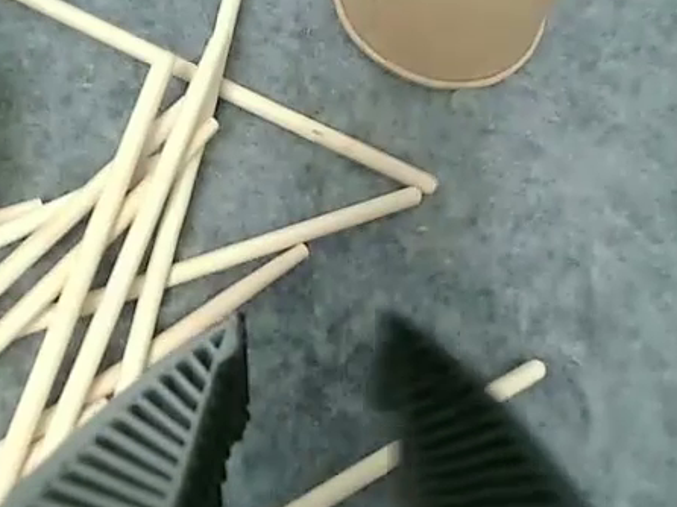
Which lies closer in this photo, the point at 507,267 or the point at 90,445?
the point at 90,445

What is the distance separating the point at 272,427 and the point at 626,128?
12.2 cm

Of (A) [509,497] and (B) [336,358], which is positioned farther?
(B) [336,358]

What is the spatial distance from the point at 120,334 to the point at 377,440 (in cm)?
6.3

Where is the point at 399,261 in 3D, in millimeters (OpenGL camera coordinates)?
(15, -2, -168)

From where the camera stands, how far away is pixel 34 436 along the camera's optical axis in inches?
5.50

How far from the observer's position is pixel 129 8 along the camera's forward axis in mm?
171

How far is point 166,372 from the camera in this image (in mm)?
108

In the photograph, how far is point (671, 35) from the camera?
0.20 metres

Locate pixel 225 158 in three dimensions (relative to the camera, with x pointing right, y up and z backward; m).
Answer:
(-0.027, 0.023, -0.165)

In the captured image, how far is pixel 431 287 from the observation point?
0.17m

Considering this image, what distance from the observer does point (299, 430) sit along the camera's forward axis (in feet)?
0.51

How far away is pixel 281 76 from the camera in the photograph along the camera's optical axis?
0.564 feet

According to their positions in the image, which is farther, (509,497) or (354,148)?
(354,148)

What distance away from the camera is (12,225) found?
151 millimetres

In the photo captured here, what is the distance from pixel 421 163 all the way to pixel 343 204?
0.02 meters

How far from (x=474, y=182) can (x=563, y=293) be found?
0.116 ft
